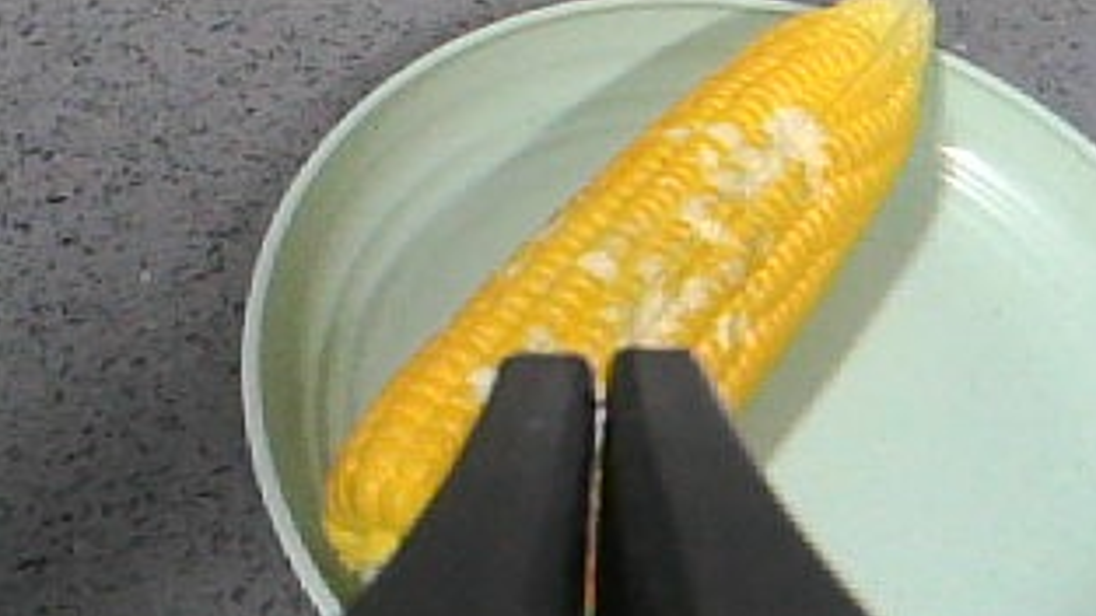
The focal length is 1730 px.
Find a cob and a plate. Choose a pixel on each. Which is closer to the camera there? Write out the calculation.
Cob: at (702, 243), depth ~ 31.6 cm
Plate: at (1013, 432), depth ~ 35.1 cm
Compare the depths: 31.6 < 35.1
Closer to the camera: cob
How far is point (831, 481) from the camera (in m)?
0.339
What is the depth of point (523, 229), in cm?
36.7
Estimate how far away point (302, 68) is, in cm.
40.4
